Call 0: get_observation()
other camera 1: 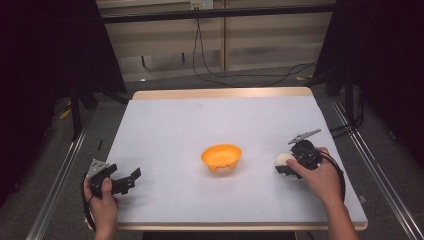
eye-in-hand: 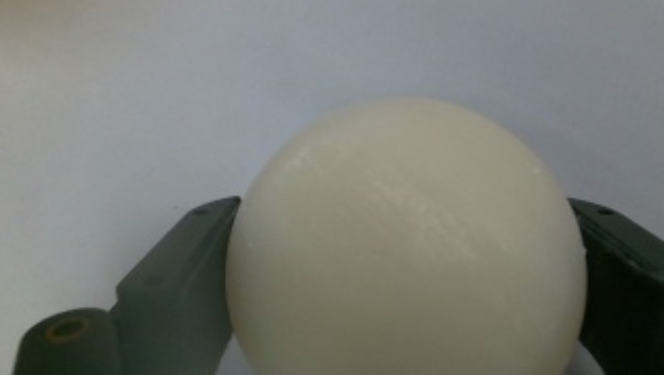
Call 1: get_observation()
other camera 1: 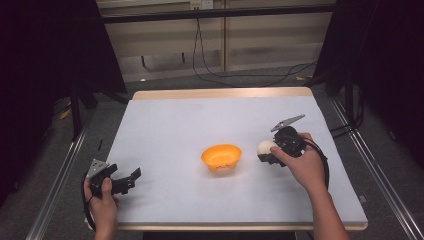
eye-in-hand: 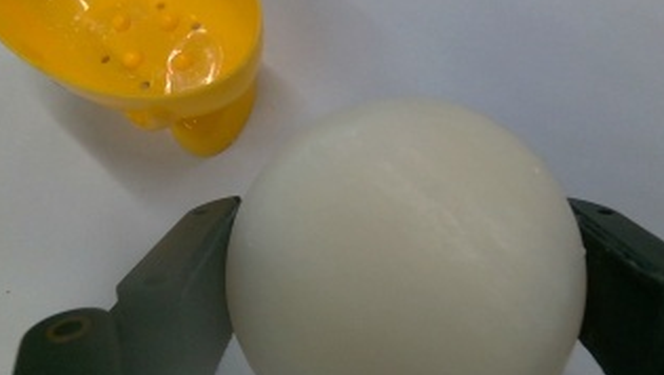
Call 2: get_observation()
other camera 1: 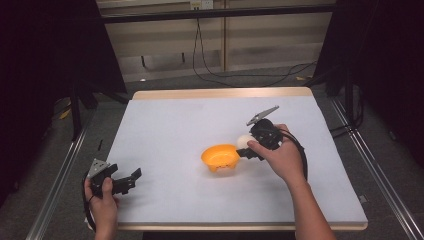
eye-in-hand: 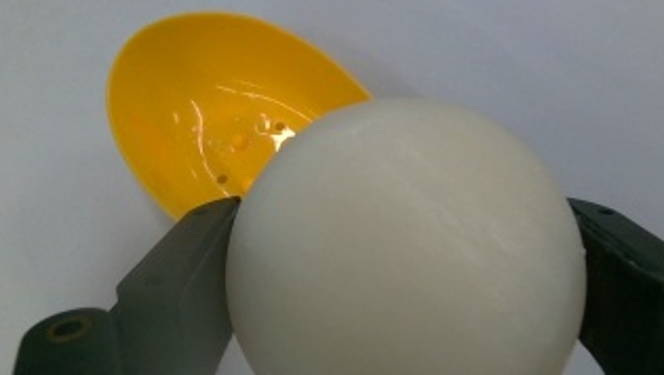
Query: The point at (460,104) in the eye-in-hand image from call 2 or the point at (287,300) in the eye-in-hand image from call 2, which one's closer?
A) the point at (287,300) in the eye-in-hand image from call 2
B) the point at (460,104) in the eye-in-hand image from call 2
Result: A) the point at (287,300) in the eye-in-hand image from call 2
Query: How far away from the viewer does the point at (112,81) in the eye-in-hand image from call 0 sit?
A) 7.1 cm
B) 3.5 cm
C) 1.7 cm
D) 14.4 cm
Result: D) 14.4 cm
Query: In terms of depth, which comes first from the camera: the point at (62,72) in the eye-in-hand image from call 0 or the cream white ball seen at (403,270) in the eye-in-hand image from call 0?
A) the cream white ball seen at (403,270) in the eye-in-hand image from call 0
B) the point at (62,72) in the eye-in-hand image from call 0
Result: A) the cream white ball seen at (403,270) in the eye-in-hand image from call 0
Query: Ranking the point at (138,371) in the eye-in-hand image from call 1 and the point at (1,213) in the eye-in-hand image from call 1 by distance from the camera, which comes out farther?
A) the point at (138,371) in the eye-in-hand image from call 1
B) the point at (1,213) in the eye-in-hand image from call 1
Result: B) the point at (1,213) in the eye-in-hand image from call 1
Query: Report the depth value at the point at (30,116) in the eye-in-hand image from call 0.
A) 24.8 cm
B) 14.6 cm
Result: B) 14.6 cm
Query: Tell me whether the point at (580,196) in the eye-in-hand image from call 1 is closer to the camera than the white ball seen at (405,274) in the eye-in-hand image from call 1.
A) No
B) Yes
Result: A) No
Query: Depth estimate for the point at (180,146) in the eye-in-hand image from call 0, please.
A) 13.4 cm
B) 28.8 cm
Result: A) 13.4 cm
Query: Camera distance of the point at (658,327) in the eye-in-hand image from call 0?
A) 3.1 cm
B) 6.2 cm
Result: B) 6.2 cm
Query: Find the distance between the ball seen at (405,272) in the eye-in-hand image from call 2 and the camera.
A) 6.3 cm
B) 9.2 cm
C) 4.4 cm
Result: A) 6.3 cm
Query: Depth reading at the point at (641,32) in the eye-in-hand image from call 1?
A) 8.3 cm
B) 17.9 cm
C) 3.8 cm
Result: B) 17.9 cm
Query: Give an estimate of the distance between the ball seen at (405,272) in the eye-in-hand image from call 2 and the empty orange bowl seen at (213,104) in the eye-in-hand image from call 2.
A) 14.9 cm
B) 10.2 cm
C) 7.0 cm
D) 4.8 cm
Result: A) 14.9 cm
